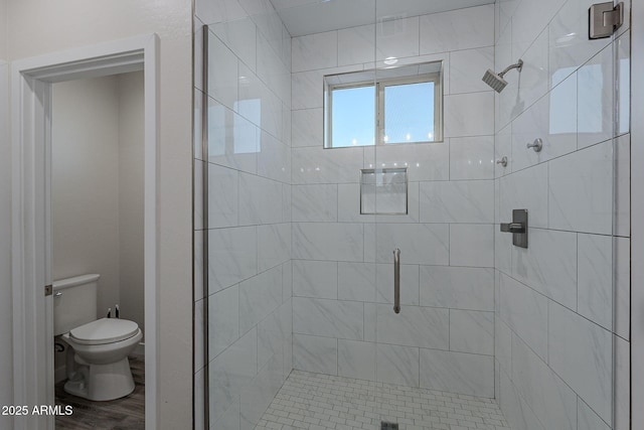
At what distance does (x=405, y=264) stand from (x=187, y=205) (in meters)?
0.95

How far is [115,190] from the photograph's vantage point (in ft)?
8.77

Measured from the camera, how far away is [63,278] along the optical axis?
2234mm

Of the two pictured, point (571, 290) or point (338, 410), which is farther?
point (338, 410)

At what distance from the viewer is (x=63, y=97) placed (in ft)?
7.48

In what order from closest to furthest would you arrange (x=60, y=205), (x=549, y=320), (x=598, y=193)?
(x=598, y=193) → (x=549, y=320) → (x=60, y=205)

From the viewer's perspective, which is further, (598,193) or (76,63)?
(76,63)

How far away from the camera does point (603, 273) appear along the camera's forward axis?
860 mm

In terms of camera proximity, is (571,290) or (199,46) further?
(199,46)

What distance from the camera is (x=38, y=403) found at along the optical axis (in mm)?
1482

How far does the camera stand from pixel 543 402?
1.13 m

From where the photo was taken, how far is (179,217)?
4.10 feet

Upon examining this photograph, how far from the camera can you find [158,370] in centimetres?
126

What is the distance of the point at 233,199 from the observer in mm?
1378

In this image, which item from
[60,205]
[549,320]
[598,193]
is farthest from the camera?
[60,205]

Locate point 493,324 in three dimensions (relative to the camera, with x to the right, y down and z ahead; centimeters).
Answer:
(75, 48, 131)

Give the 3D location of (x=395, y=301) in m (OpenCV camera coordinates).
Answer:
(0.33, 0.38, 1.33)

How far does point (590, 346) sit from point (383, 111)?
1087mm

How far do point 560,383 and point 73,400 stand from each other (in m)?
2.73

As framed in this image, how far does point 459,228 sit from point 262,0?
1472 mm

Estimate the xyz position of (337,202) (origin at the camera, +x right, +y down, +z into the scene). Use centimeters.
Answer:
(7, -6, 139)

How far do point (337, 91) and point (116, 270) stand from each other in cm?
253

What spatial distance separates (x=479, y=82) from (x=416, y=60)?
11.5 inches
